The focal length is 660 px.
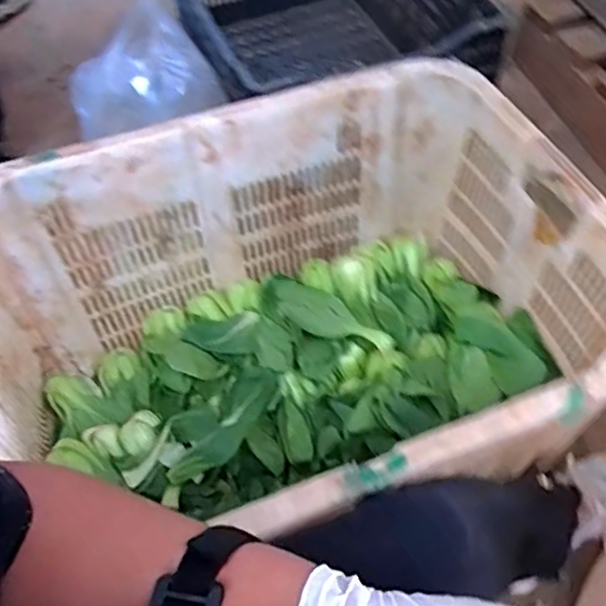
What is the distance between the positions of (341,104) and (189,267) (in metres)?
0.294

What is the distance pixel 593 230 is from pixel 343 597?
1.669 ft

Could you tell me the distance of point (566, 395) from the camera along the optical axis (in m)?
0.520

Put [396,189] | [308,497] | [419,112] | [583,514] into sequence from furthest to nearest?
[396,189], [419,112], [583,514], [308,497]

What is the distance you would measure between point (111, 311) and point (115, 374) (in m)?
0.086

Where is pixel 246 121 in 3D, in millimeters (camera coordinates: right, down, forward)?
(-64, -207, 776)

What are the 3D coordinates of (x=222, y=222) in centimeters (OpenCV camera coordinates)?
(-10.4, -10.3, 87.6)

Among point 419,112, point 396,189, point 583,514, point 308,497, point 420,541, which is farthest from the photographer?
point 396,189

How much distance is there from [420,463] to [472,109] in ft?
1.615

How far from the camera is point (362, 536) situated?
1.416 ft

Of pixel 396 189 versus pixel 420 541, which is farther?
pixel 396 189

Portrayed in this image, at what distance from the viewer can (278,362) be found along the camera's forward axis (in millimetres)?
883

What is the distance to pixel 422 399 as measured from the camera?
2.530 feet

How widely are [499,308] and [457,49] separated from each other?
1.231 feet

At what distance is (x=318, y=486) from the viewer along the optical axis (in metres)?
0.481

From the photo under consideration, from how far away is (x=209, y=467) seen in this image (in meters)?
0.798

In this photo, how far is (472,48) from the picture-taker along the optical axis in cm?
95.4

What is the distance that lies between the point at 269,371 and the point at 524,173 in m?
0.395

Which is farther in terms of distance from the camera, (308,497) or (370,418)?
(370,418)

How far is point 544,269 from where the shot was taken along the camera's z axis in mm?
763

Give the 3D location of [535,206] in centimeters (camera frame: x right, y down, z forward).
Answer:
(26.5, -10.8, 74.4)

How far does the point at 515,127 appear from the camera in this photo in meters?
0.740

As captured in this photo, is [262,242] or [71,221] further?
[262,242]
